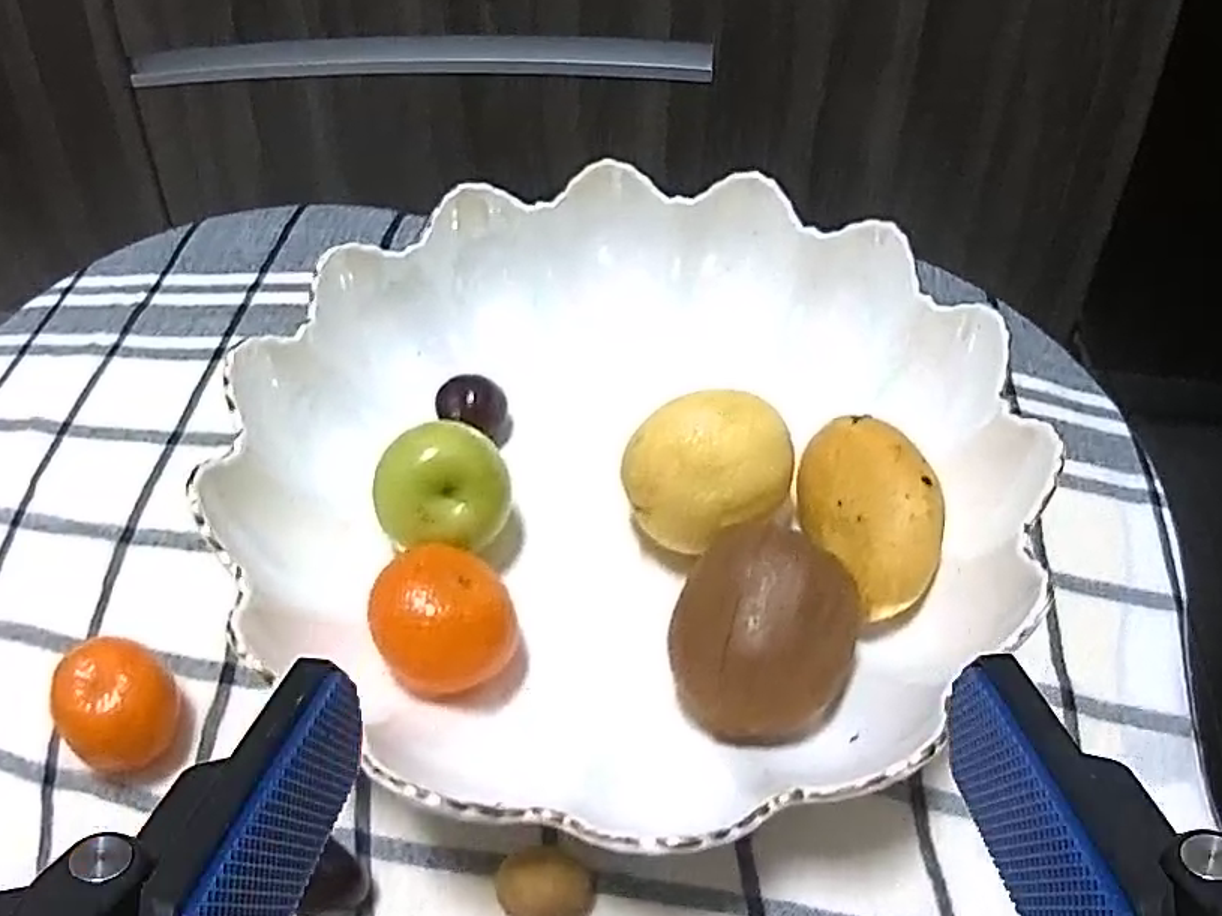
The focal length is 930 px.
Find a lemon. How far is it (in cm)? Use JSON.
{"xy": [705, 471], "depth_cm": 29.9}
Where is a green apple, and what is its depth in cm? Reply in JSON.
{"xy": [441, 483], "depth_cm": 30.0}
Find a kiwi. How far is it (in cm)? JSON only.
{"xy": [762, 654], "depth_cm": 25.8}
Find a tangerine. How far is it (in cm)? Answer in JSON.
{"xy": [116, 702], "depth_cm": 25.1}
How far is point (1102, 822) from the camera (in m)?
0.079
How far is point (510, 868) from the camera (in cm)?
24.0
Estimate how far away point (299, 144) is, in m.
0.858
